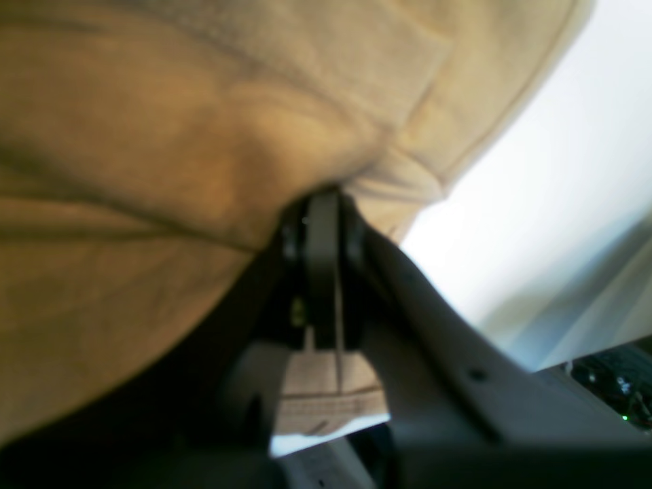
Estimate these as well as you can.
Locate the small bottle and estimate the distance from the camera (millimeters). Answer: I can't see the small bottle here.
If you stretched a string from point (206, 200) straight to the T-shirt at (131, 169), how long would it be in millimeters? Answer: 18 millimetres
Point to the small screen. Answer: I can't answer that: there isn't a small screen in the photo.
